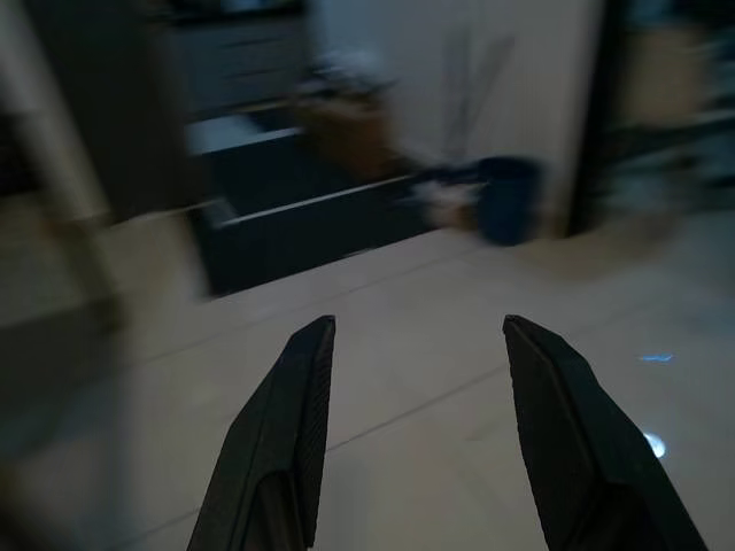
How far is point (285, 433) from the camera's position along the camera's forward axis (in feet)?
0.234

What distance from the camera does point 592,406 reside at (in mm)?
77

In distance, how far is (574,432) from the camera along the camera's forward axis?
73 mm

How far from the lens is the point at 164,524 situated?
93.0 cm

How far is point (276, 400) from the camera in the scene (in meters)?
0.078
